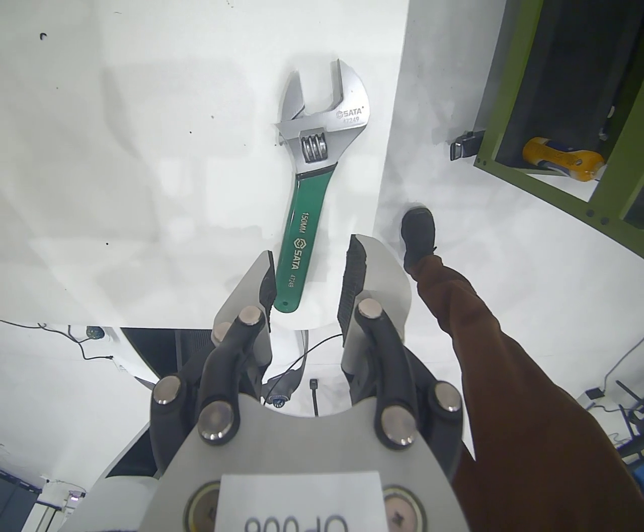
| point (x=307, y=225) vs point (x=347, y=25) farther | point (x=307, y=225) |
| camera distance point (x=105, y=422) minus point (x=348, y=218) | 147.7 cm |
| distance between the green-handled adjustable wrench located at (x=310, y=200) and point (x=347, y=25) | 8.0 cm |
| d(point (x=105, y=422), point (x=114, y=189)) | 234.4 cm |
| deeper of the green-handled adjustable wrench located at (x=310, y=200) and point (x=98, y=500) | point (x=98, y=500) |
| point (x=450, y=25) z distance from camera | 53.2 cm |
| point (x=114, y=189) depth value | 14.2 cm |
